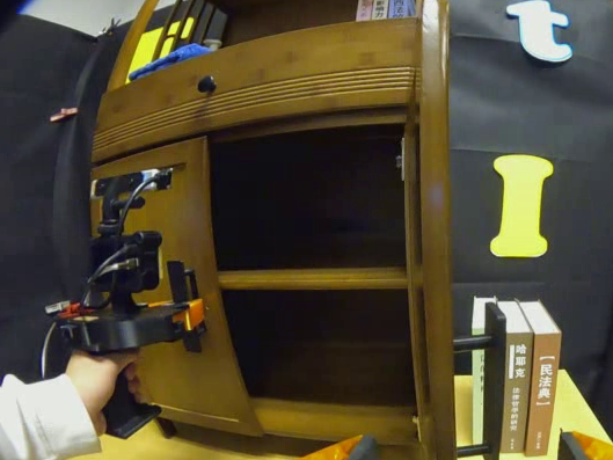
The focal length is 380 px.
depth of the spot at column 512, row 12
roughly 80.8 centimeters

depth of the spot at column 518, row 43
roughly 82.6 centimeters

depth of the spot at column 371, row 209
roughly 83.4 centimeters

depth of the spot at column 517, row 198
roughly 87.6 centimeters

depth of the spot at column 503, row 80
roughly 85.1 centimeters

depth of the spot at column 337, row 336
roughly 89.0 centimeters

